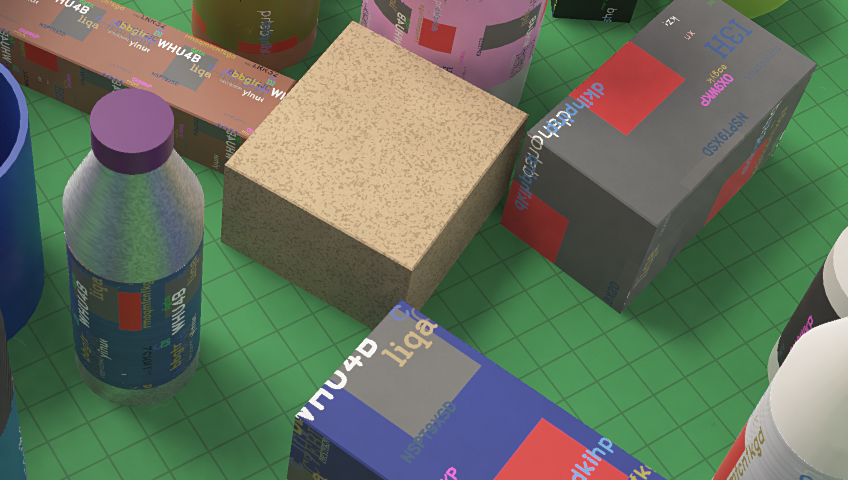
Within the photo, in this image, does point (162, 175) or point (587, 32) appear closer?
point (162, 175)

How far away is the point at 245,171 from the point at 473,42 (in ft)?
0.411

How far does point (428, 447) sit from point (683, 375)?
0.166 m

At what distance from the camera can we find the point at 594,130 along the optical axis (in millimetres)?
734

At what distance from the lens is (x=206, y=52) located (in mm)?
778

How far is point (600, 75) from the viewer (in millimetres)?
754

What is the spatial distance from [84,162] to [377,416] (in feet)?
0.495

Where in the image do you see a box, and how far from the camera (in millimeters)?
(370,176), 717 millimeters

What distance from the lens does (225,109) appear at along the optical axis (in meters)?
0.760

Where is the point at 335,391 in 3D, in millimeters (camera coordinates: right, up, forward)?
(-35, -60, 646)

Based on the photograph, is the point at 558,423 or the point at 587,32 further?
the point at 587,32

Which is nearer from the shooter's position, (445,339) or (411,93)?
(445,339)

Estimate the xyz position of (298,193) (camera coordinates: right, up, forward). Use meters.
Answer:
(-0.055, 0.020, 0.707)

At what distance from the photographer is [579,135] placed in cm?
73.2

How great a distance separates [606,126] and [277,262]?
0.163 m

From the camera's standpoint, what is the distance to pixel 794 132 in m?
0.847

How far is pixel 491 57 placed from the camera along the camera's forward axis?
2.505ft

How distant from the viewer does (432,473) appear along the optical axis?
2.070 feet
